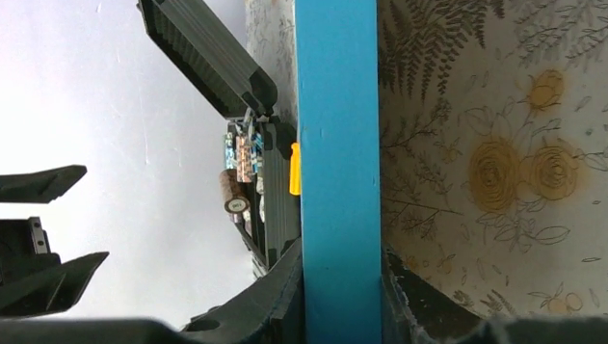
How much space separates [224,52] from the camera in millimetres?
533

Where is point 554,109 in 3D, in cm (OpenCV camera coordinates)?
(11.8, -3.0, 18.6)

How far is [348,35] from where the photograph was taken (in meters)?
0.103

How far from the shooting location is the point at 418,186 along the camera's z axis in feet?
0.988

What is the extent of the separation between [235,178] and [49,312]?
0.341 metres

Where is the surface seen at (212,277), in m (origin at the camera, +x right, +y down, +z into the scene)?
(-0.209, 0.243, 0.976)

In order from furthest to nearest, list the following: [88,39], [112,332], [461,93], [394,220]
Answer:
[88,39]
[394,220]
[461,93]
[112,332]

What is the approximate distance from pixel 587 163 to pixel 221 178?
59.5 cm

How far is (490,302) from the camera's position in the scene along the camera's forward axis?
0.233m

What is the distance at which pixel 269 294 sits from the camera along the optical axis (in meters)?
0.090

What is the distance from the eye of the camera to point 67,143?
861 millimetres

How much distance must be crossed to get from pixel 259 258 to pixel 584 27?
1.754 ft

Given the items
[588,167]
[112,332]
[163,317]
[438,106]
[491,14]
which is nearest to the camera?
[112,332]

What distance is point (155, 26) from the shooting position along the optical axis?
740 millimetres

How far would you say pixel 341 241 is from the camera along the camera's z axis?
10.5 cm

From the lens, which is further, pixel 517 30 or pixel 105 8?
pixel 105 8

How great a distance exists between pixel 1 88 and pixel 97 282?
41.1 cm

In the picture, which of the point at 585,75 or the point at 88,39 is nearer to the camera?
the point at 585,75

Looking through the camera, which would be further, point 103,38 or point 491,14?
point 103,38

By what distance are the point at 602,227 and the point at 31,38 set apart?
3.119 feet

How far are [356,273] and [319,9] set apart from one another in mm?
66

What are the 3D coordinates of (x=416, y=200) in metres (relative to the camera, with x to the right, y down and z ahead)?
(0.084, 0.022, 0.304)

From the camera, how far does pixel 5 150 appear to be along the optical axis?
831 millimetres
